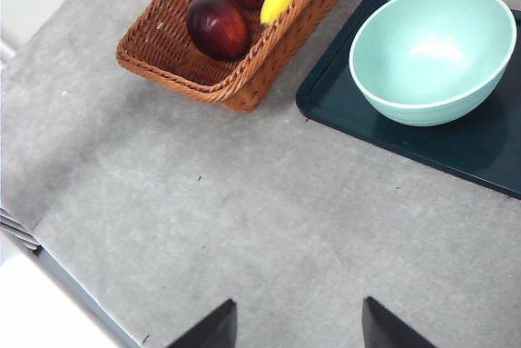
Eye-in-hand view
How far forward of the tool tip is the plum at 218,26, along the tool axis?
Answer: Approx. 35.1 cm.
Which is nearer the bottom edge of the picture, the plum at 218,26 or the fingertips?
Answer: The fingertips are closer to the bottom edge than the plum at 218,26.
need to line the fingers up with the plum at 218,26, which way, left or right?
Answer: Left, that's it.
